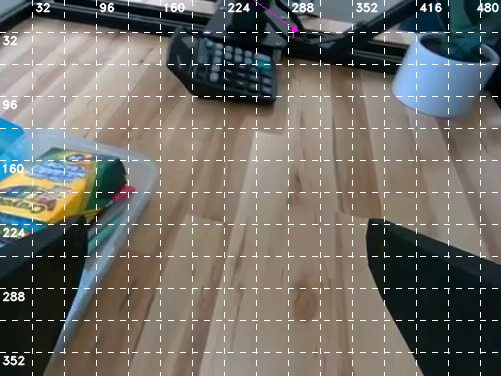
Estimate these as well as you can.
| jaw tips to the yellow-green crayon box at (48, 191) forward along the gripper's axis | 6.2 inches. |
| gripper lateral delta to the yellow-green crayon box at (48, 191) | Left: 4.8 inches. |
